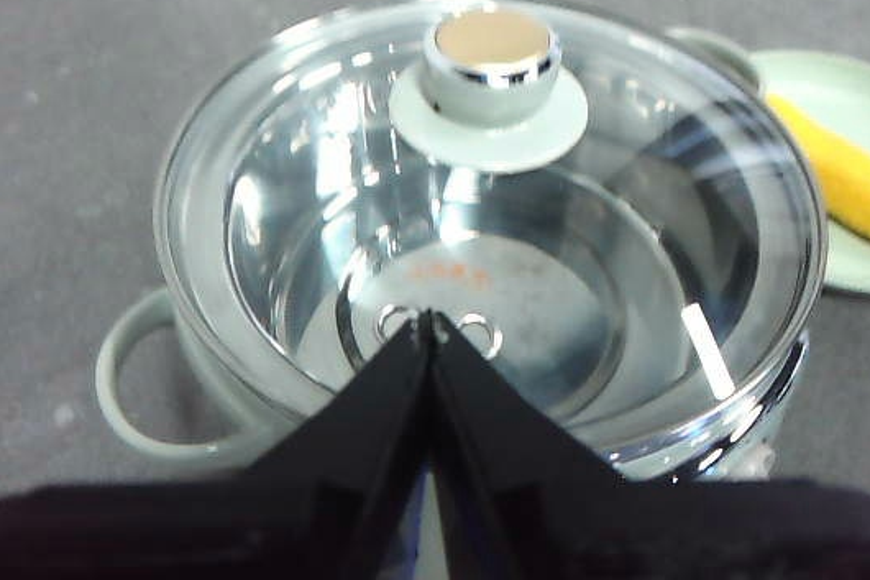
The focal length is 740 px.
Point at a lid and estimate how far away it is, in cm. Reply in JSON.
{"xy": [654, 280], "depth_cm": 33.7}
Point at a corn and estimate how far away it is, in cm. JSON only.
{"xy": [869, 194], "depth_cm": 42.4}
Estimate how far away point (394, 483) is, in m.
0.091
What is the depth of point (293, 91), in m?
0.334
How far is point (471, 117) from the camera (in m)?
0.253
